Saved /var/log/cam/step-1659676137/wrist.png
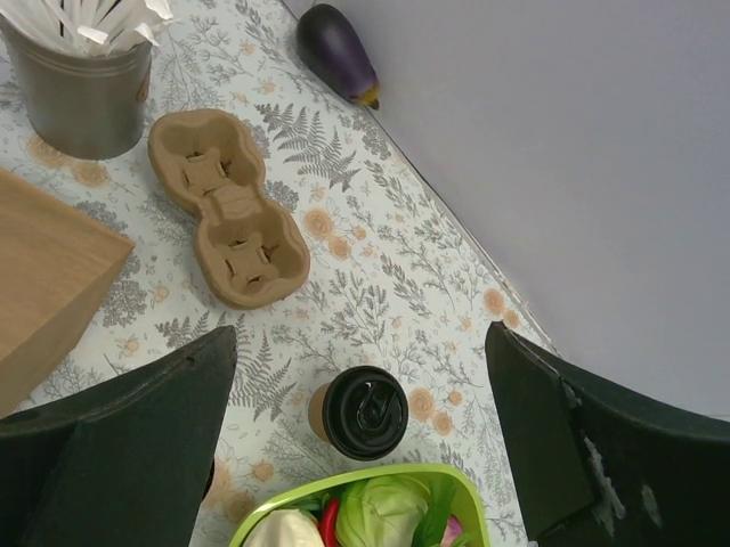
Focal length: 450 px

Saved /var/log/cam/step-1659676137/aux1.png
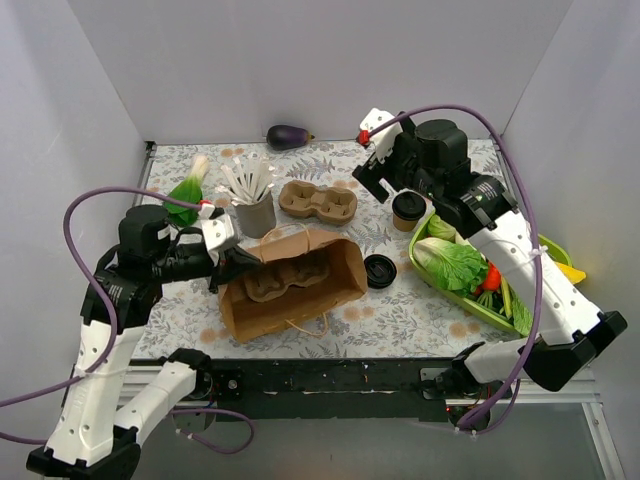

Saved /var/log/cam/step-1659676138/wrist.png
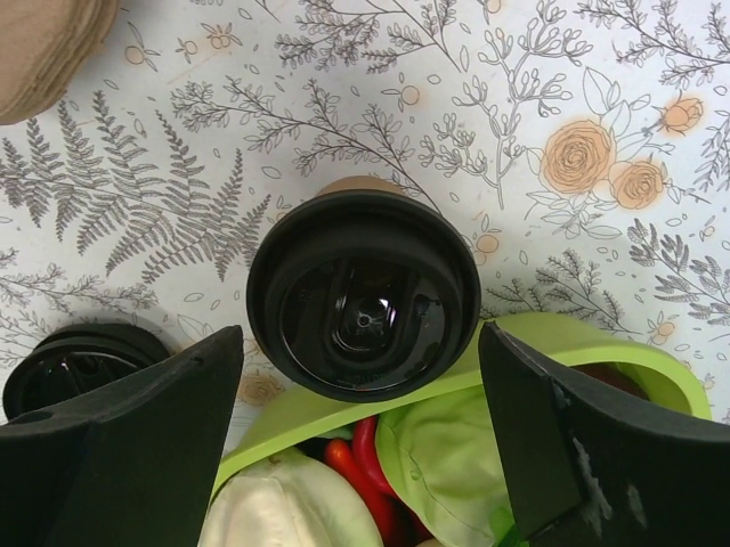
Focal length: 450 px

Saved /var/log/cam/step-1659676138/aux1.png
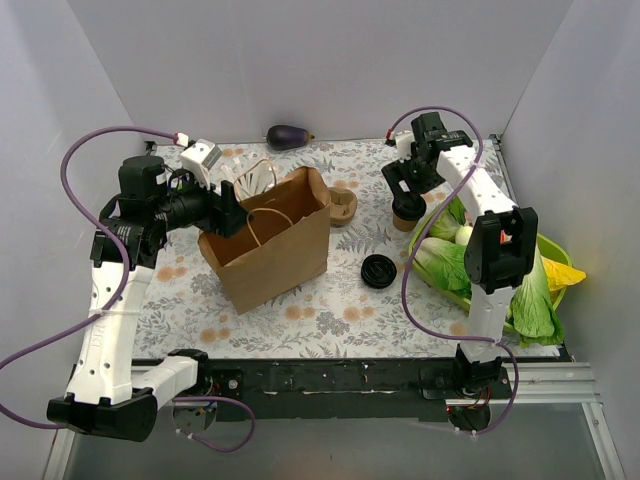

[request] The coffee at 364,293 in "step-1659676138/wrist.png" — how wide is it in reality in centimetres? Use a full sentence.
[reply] A grasp on the coffee at 364,293 in "step-1659676138/wrist.png" requires a jaw opening of about 8.4 centimeters.
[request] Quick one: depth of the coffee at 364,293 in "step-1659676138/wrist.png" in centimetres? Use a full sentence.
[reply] Measured from the camera, the coffee at 364,293 in "step-1659676138/wrist.png" is 15.6 centimeters away.
